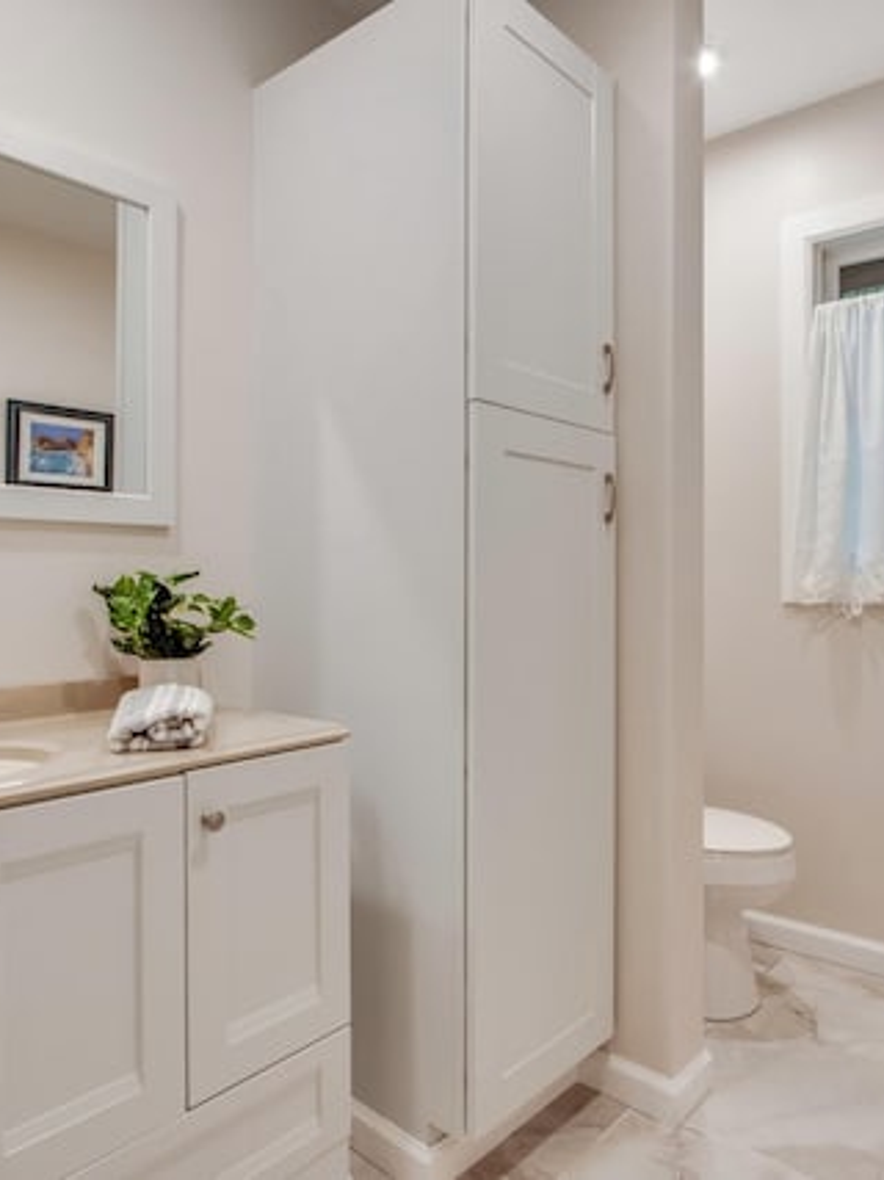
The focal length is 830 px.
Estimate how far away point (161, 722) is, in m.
1.269
